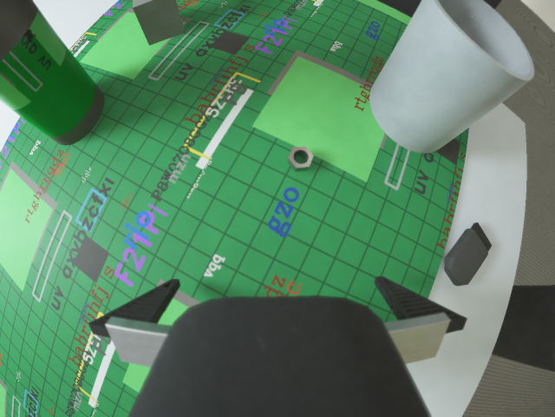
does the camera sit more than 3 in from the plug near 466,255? yes
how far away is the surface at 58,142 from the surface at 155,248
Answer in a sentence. distance from the surface at 155,248 to the surface at 58,142 is roughly 4.6 in
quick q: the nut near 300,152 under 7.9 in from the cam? yes
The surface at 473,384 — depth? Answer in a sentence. The surface at 473,384 has a depth from the camera of 5.2 in.
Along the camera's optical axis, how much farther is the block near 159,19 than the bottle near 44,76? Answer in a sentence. The front-to-back separation from the bottle near 44,76 back to the block near 159,19 is 2.3 in.
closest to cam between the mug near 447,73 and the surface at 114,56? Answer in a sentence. Depth-wise, of the mug near 447,73 and the surface at 114,56, the nearer is the mug near 447,73.
